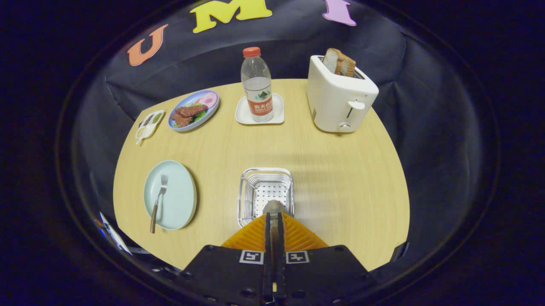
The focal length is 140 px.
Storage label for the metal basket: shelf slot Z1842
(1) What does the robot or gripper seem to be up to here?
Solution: It seems to be handling or reaching for the metal basket on a table set with food and dishes.
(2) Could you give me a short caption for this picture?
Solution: A gripper reaches over a wooden table set with plates, a bottle, a metal basket and a toaster.
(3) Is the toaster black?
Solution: No, it's white.
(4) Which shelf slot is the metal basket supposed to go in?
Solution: Slot Z1842
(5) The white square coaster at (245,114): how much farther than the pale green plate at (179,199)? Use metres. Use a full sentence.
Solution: The extra depth of the white square coaster at (245,114) over the pale green plate at (179,199) is 0.117 meters.
